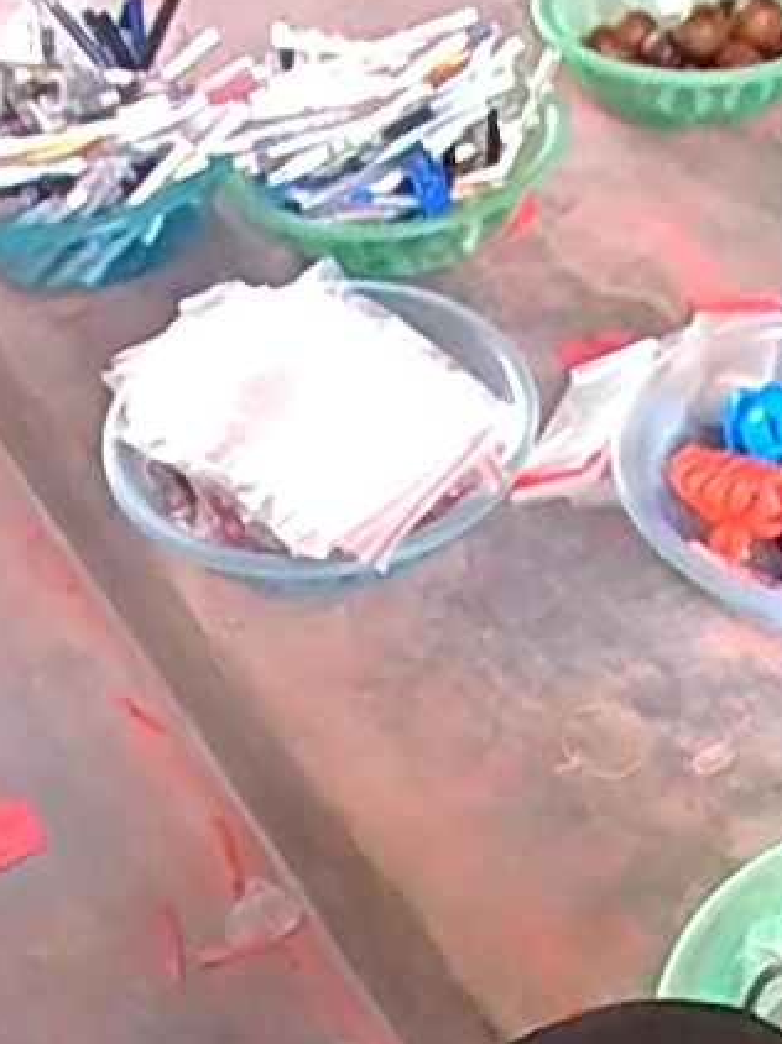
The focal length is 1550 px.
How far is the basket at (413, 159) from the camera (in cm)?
103.2
